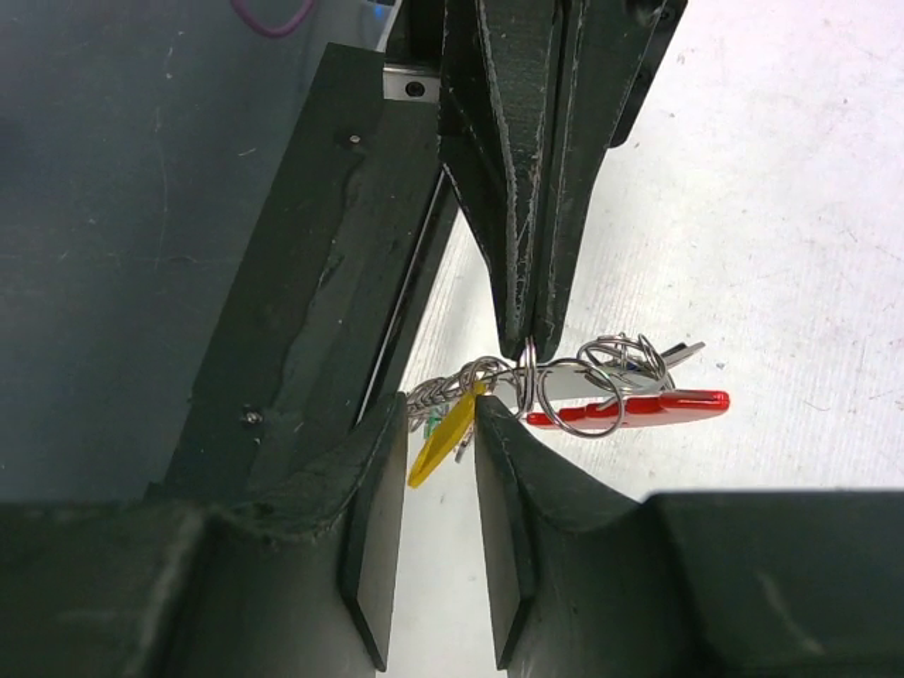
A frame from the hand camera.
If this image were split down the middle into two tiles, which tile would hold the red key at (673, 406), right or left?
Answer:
right
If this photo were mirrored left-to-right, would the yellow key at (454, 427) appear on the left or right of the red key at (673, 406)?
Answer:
right
